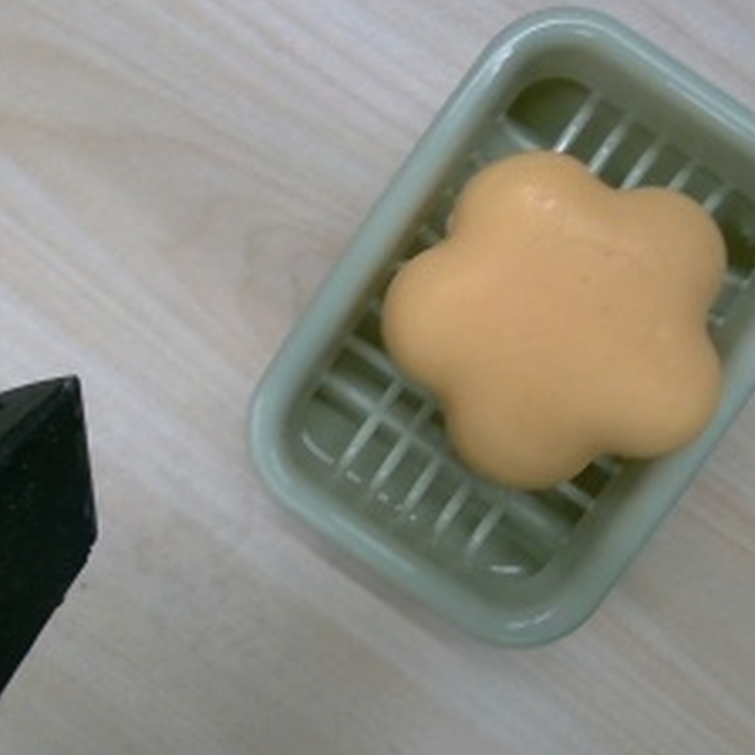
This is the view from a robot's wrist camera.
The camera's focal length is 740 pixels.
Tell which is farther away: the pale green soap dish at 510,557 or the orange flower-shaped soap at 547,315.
The pale green soap dish
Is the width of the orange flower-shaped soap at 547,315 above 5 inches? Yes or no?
No
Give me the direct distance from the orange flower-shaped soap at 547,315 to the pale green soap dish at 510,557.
6.4 centimeters
